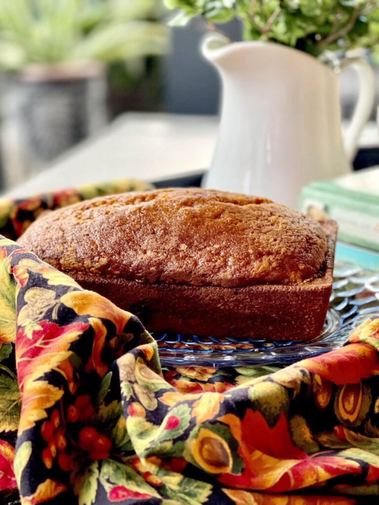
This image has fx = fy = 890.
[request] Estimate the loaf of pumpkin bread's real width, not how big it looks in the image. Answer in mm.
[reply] 98 millimetres.
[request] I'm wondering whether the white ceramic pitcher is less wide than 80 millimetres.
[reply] No.
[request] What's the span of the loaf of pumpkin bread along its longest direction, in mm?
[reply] 211 millimetres.
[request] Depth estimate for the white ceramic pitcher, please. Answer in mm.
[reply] 801 millimetres.
